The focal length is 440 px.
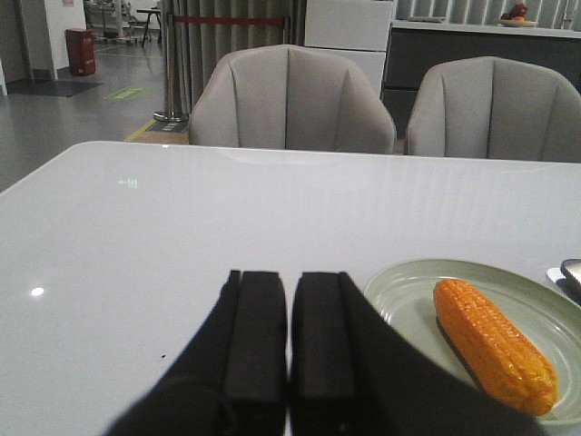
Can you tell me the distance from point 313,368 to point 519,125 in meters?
1.23

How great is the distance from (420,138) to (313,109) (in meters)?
0.27

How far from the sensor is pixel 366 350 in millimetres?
78

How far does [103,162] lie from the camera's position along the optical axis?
75.2 cm

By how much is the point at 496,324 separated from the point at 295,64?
91.7cm

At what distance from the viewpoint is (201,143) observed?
3.340 feet

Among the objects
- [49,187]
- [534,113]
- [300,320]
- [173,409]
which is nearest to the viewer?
[173,409]

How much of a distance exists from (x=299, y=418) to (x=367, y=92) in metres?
1.07

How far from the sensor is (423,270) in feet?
1.47

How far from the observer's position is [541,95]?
3.683 feet

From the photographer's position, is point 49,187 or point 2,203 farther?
point 49,187

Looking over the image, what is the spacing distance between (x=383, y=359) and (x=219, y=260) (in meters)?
0.43

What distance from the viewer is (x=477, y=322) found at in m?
0.34

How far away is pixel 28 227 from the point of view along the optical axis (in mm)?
537

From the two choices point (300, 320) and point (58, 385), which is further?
point (58, 385)

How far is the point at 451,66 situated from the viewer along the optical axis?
1161mm

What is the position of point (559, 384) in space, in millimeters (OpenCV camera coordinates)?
(200, 139, 334)

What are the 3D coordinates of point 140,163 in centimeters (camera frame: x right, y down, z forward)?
(-25.7, -5.9, 76.0)

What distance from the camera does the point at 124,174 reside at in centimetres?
70.8

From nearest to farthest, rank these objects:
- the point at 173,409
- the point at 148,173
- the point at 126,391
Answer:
1. the point at 173,409
2. the point at 126,391
3. the point at 148,173

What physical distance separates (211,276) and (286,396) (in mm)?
398

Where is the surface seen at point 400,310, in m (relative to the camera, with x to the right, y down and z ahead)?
(0.099, 0.102, 0.405)
